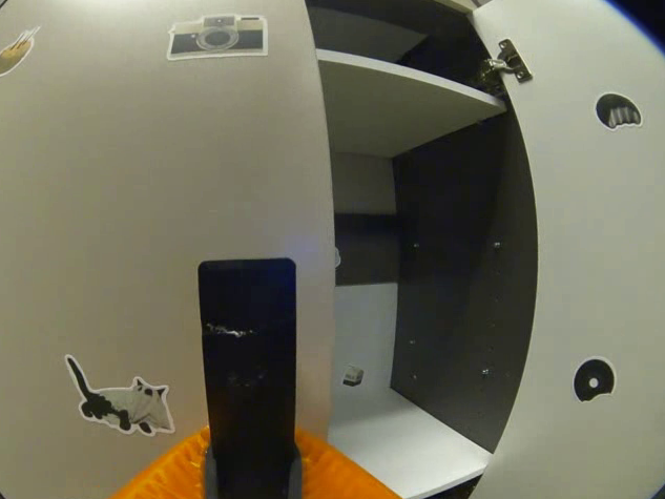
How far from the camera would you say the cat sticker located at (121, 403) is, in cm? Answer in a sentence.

The cat sticker located at (121, 403) appears at a camera distance of 11.3 centimeters.

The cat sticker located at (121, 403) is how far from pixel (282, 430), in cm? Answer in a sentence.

As the crow flies, pixel (282, 430) to the cat sticker located at (121, 403) is 8.1 centimeters.

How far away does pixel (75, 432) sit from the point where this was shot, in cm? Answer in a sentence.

From the lens, pixel (75, 432) is about 10.4 centimeters away.

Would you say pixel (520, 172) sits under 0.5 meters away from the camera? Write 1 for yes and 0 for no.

1

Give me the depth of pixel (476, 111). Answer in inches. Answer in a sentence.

Pixel (476, 111) is at a depth of 12.7 inches.

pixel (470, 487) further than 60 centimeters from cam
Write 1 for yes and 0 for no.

0

